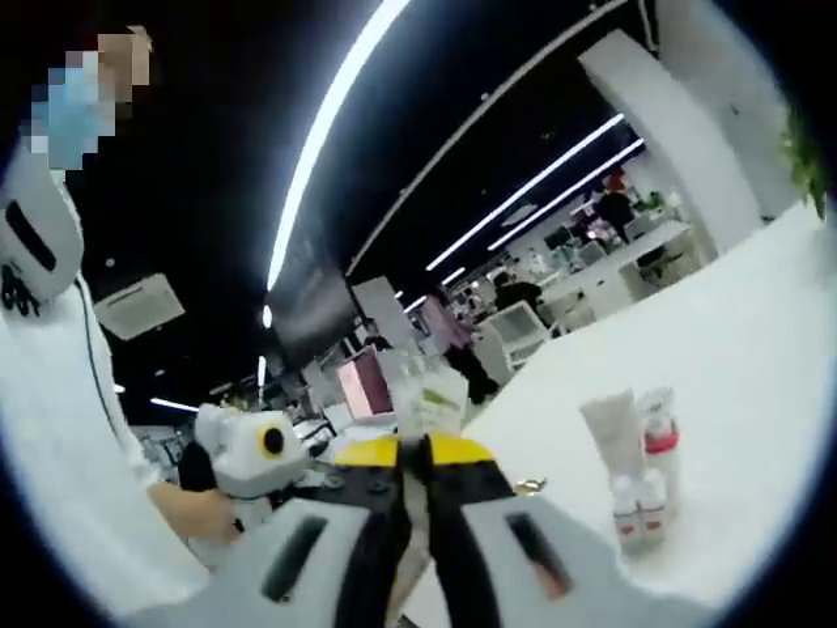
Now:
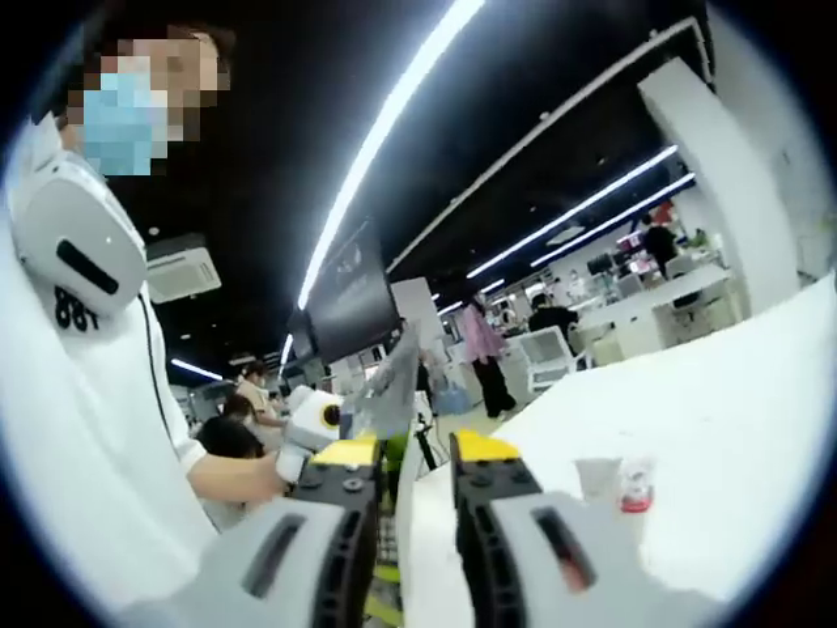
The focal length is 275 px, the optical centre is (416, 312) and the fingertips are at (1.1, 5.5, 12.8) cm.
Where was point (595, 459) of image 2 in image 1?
[605, 398]
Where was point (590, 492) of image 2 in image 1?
[604, 438]
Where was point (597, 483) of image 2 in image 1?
[611, 424]
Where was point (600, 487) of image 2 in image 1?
[617, 427]
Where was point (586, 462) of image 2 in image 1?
[595, 404]
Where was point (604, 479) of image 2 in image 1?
[620, 417]
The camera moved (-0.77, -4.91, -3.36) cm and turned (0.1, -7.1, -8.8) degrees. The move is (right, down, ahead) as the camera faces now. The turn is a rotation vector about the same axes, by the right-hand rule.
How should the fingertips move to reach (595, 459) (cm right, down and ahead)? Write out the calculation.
Match in image 1: (605, 398)
Lens distortion: too large to triangulate
Depth by eye ≈ 22.0 cm
Right of the camera ≈ 19.6 cm
Down from the camera ≈ 16.1 cm
From the fingertips = (right, down, depth) − fingertips = (19.6, 16.1, 22.0) − (1.1, 5.5, 12.8) = (18.5, 10.6, 9.2) cm
If I closed now, would that point be between the fingertips? no
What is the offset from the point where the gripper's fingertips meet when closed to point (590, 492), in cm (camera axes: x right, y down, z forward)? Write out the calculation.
Match in image 1: (604, 438)
Lens distortion: too large to triangulate
Depth by eye ≈ 21.2 cm
Right of the camera ≈ 19.7 cm
Down from the camera ≈ 20.3 cm
From the fingertips = (right, down, depth) − fingertips = (19.7, 20.3, 21.2) − (1.1, 5.5, 12.8) = (18.6, 14.8, 8.4) cm
If I closed now, would that point be between the fingertips? no
